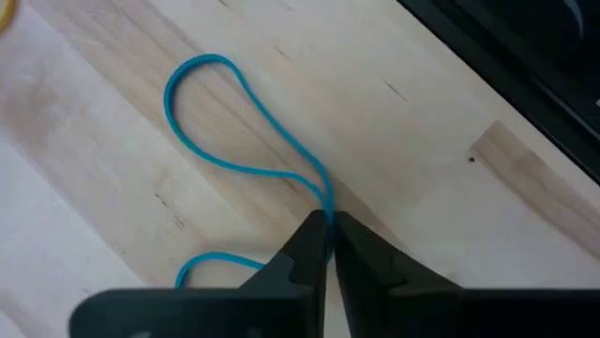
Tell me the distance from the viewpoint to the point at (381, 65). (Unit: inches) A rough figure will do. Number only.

4

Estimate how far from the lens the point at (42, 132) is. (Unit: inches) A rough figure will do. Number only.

4

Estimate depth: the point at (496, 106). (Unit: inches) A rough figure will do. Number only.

4

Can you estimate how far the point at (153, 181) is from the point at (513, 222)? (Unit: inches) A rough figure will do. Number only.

5

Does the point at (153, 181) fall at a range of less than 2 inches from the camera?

nope

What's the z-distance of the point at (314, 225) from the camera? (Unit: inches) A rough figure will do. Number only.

4

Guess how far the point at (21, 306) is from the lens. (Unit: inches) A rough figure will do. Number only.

4

